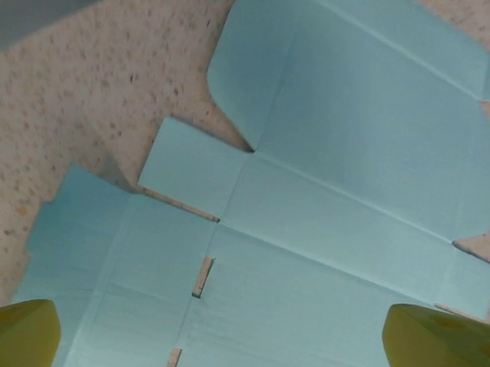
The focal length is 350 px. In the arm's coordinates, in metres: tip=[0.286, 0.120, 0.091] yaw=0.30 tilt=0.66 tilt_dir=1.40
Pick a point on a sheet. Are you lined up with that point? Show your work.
Sheet: at (306, 200)
Going straight down, the gripper lands at: (166, 280)
Offset right in the picture ≈ 0.076 m
Offset up in the picture ≈ 0.039 m
Picture right, in the arm's axes = (cos(yaw), sin(yaw)) = (cos(0.30), sin(0.30)) = (0.955, 0.296)
Picture up, in the arm's axes = (-sin(yaw), cos(yaw)) = (-0.296, 0.955)
Move = offset right × picture right + offset up × picture up = 0.076 × (0.955, 0.296) + 0.039 × (-0.296, 0.955) = (0.061, 0.060) m
Target = tip + move = (0.286, 0.120) + (0.061, 0.060) = (0.347, 0.180) m
Distance to move = √(0.061² + 0.060²) = 0.086 m
Lined up (within 0.02 m)? 0.086 ≥ 0.02, so no
